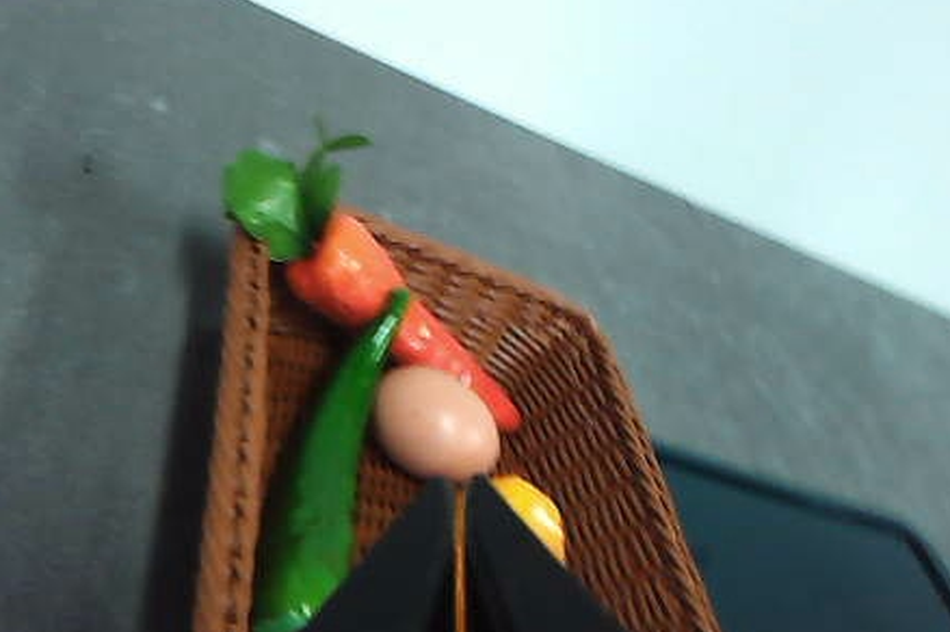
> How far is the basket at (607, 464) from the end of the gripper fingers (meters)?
0.324
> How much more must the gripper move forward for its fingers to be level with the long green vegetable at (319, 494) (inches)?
7.6
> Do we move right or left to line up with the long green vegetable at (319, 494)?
left
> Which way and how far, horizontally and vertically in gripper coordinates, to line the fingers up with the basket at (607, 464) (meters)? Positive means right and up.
0.064, -0.163
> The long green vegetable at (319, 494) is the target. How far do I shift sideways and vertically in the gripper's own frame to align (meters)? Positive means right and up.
-0.051, -0.126
